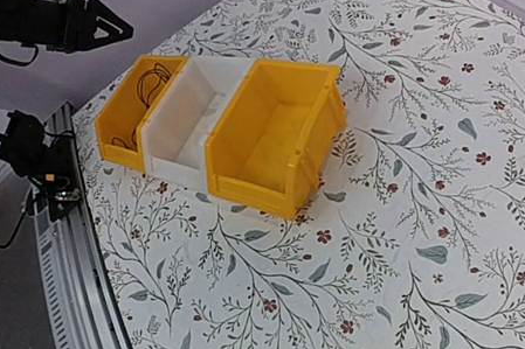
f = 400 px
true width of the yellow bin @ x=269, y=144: 13.0cm
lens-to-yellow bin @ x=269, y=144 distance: 52.3cm
